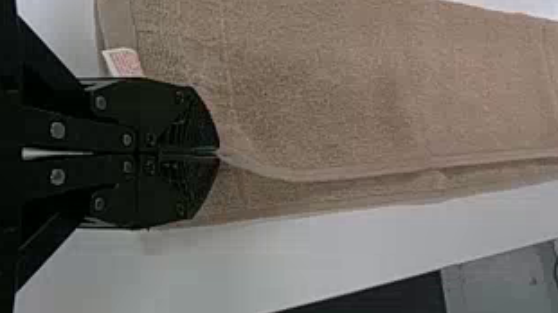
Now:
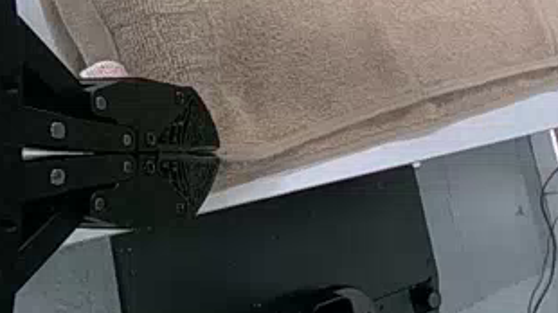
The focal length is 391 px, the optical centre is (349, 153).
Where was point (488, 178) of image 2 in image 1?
hidden
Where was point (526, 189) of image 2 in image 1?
[540, 259]
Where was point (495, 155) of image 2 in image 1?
hidden
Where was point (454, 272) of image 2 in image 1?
out of view
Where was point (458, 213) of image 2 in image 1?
[470, 279]
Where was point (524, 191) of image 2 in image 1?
[538, 261]
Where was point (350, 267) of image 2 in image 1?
out of view
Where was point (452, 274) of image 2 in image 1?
out of view
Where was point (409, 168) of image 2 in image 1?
hidden
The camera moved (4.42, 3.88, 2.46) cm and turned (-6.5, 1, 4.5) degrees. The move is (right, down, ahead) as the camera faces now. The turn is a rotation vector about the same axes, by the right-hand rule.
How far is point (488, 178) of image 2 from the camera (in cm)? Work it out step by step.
Same point in image 1: hidden, so can't triangulate
Estimated depth ~ 148.4 cm
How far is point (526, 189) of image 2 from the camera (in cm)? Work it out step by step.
Same point in image 1: (540, 259)
Lens distortion: small
With the camera's turn undone = (540, 259) rotated by (6.5, -1, -4.5) degrees = (533, 198)
Parallax in y = 198 - 189 = 9 px, too small to triangulate
Estimated depth ~ 157.2 cm
